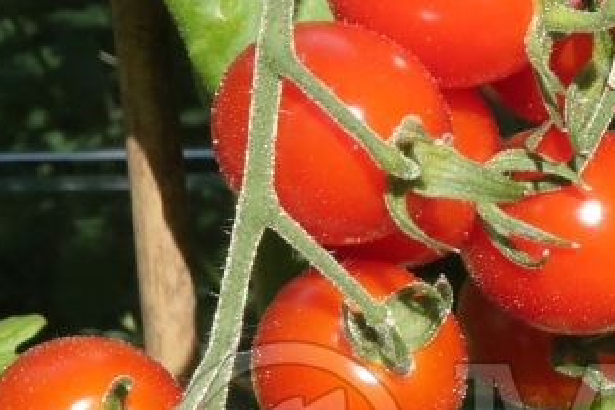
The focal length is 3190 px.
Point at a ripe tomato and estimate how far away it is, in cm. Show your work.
Location: (331, 151)
Endpoints: (238, 55), (461, 238)
Size in pixels = √((461 − 238)² + (238 − 55)²) = 288 px
Real size ≈ 3.3 cm
Depth = focal length × real size / size in pixels = 3190 × 3.3 / 288 = 36.6 cm
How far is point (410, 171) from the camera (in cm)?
34.8
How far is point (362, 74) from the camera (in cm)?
36.1
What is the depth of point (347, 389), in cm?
37.8
